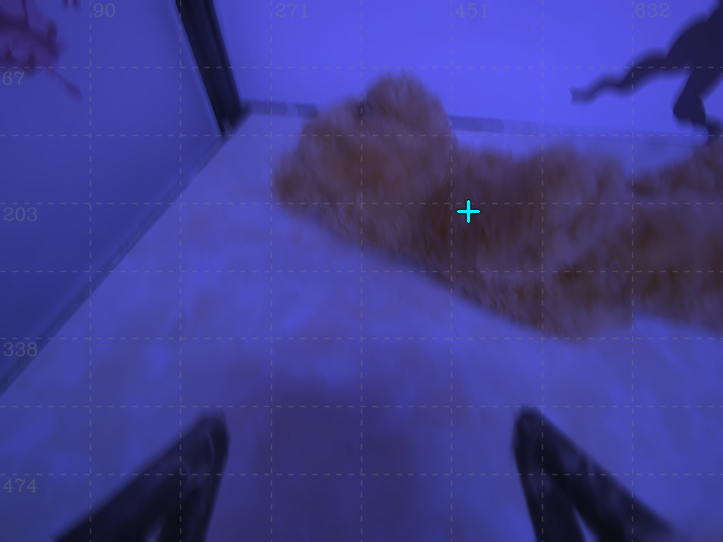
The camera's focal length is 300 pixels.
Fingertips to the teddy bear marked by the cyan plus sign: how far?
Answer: 11.0 cm
